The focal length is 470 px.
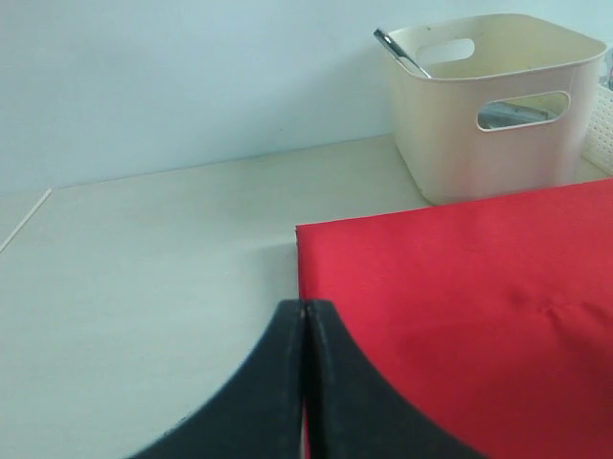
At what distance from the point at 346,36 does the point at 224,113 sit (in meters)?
0.203

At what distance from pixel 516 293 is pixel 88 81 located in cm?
58.9

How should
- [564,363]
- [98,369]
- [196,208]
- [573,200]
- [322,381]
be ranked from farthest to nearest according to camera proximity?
1. [196,208]
2. [573,200]
3. [98,369]
4. [564,363]
5. [322,381]

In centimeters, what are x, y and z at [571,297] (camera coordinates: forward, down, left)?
(36.0, 6.8, -20.1)

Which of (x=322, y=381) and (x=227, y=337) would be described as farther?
(x=227, y=337)

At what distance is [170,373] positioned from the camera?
37.1 cm

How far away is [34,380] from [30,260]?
0.679 feet

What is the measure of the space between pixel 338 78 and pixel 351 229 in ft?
0.982

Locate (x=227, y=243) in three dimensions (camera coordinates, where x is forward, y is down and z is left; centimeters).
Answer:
(52.3, 3.9, 8.6)

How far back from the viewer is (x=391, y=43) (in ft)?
1.801

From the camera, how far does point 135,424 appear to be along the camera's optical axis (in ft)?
1.104

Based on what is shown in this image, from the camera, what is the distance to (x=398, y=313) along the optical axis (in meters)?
0.369

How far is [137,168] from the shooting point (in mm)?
721

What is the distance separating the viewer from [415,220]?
0.466 meters

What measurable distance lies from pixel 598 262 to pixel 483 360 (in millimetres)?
147

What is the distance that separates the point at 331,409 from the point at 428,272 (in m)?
0.350

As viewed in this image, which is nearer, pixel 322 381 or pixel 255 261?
pixel 322 381

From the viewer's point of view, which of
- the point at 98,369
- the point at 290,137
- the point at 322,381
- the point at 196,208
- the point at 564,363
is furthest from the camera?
the point at 290,137

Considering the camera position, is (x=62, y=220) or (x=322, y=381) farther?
(x=62, y=220)

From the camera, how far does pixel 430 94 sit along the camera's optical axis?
0.453 metres

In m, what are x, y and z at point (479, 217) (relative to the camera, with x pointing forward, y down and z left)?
(0.460, 0.009, -0.170)

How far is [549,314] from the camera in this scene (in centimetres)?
34.9

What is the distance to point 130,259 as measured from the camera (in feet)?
1.710
